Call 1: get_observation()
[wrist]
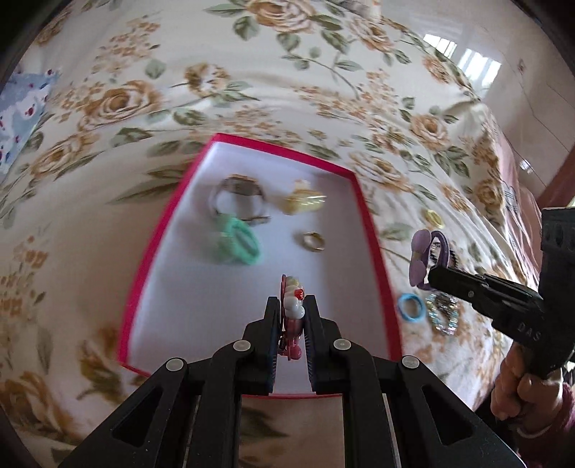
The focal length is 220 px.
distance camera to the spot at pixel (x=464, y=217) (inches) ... 17.8
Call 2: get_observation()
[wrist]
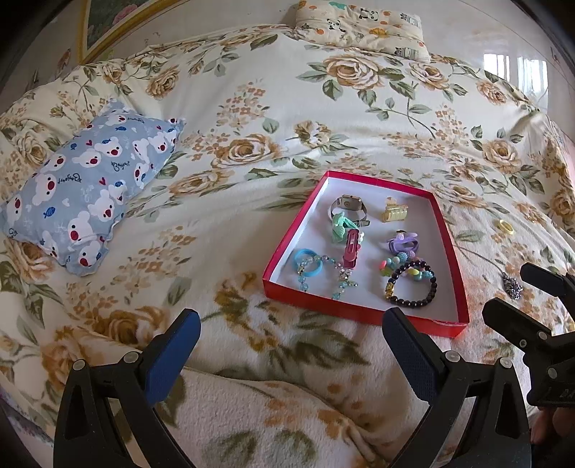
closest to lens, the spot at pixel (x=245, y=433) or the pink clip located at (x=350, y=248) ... spot at pixel (x=245, y=433)
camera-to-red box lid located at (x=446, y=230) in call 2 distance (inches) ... 11.4
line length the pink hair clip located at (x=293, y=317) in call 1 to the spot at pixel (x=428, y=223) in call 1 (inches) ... 15.1
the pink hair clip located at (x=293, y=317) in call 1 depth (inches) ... 3.9
